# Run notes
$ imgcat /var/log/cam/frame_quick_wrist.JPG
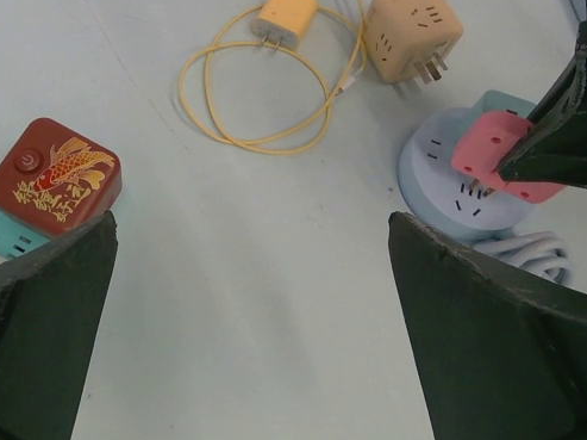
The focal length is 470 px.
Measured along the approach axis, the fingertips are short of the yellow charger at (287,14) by 269 mm.
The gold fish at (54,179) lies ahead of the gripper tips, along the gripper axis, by 76 mm.
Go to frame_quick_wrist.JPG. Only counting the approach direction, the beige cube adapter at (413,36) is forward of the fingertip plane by 222 mm.
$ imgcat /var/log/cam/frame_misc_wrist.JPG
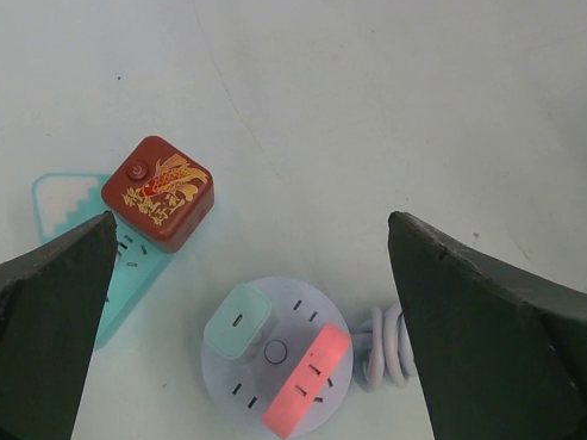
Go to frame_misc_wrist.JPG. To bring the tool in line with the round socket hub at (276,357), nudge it right.
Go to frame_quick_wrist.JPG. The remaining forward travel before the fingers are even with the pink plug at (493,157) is 109 mm.
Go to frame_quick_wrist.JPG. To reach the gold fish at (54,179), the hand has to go left.
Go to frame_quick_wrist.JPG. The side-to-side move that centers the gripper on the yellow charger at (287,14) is 29 mm right.
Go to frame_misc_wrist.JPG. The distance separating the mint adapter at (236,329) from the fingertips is 145 mm.
